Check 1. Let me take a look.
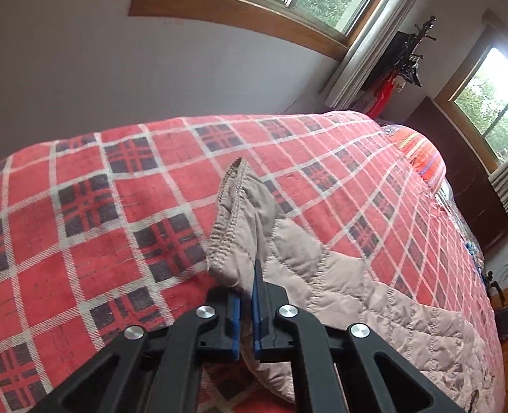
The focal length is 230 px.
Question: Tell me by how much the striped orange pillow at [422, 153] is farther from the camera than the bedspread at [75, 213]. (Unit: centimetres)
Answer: 97.3 cm.

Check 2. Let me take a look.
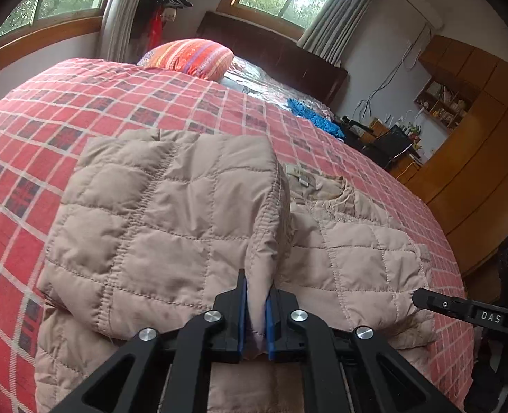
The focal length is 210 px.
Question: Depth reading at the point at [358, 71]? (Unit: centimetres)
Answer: 206.3 cm.

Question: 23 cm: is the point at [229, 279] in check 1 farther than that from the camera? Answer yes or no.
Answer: No.

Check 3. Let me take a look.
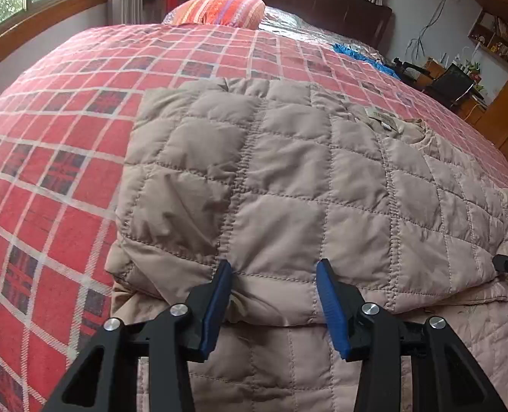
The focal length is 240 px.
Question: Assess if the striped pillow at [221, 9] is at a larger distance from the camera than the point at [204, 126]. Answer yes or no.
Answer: Yes.

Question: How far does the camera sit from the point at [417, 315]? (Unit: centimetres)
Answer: 12.6 cm.

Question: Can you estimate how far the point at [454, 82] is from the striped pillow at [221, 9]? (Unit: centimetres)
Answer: 214.2 cm.

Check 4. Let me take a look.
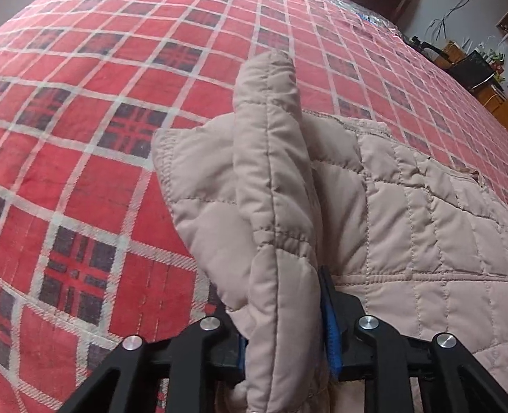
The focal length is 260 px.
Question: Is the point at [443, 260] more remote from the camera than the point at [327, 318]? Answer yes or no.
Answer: Yes.

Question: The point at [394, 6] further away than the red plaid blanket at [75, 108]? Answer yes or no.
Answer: Yes.

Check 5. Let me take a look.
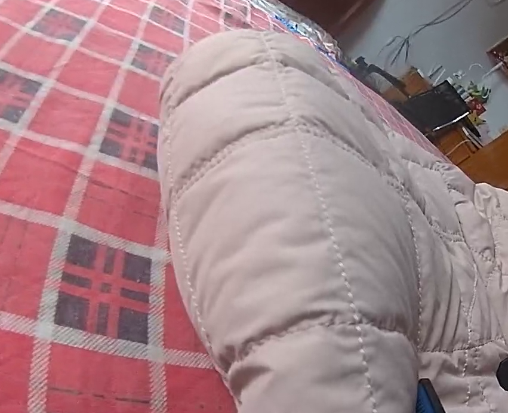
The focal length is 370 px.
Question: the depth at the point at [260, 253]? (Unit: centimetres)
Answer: 10.3 cm.

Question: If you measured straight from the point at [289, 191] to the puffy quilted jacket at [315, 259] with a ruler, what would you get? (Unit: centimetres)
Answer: 2.4 cm.

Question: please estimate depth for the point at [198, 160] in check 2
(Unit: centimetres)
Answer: 19.9 cm.

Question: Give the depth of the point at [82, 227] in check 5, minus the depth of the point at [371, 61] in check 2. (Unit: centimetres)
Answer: -177.2 cm.

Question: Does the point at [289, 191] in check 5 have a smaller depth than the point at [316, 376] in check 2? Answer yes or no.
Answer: No.

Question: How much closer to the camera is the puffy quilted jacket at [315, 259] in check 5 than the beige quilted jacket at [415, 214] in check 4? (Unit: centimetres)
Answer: 5.4 cm.

